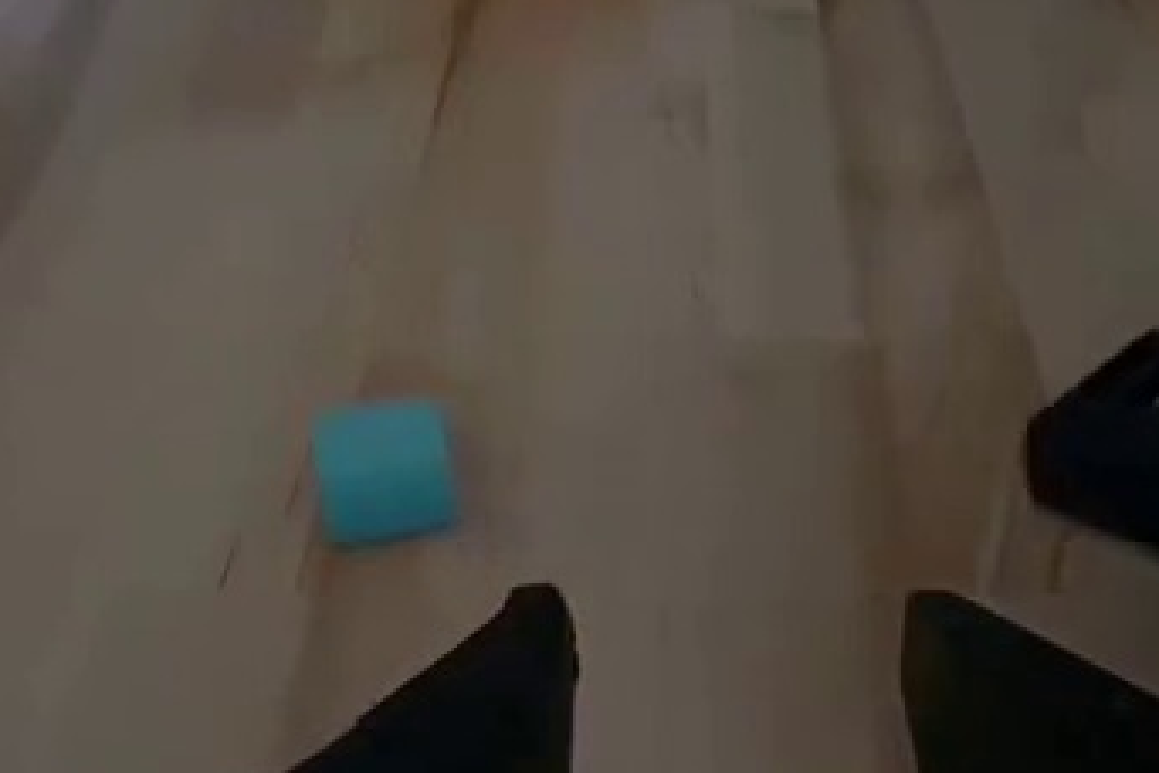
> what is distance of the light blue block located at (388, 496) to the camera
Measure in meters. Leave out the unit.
0.248
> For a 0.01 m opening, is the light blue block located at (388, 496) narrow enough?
Nope
